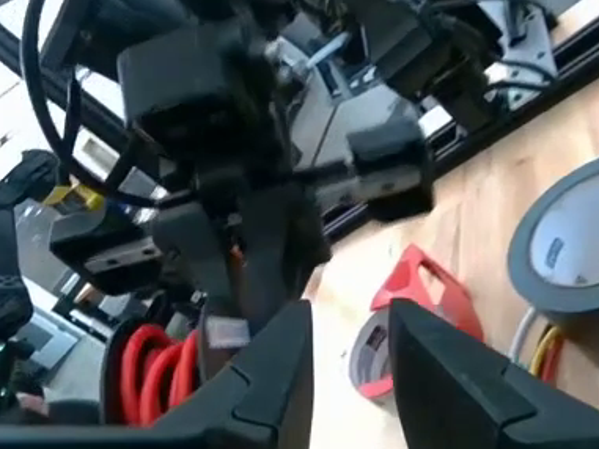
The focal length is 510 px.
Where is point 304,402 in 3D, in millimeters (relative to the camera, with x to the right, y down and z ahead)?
(1, 29, 81)

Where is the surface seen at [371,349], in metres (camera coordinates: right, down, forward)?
(0.058, 0.100, 0.406)

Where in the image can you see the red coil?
(156, 369)

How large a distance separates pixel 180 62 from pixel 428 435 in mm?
171

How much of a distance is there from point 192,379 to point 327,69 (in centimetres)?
249.8

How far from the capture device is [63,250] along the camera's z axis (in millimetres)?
246

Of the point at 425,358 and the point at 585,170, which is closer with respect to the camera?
the point at 425,358

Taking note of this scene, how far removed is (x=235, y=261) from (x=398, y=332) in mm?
135

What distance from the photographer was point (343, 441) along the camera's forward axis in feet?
1.375

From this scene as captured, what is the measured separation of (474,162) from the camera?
548 mm

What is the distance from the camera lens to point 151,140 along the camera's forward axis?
217 millimetres

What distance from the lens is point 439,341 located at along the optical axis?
8.1 cm

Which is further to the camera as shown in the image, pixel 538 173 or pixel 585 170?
pixel 538 173

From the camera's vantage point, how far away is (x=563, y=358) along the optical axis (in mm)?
309

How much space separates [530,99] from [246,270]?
40.6cm

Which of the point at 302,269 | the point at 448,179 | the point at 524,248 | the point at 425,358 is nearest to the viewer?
the point at 425,358

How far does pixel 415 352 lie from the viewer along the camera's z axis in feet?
0.291

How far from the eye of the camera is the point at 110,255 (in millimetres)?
250
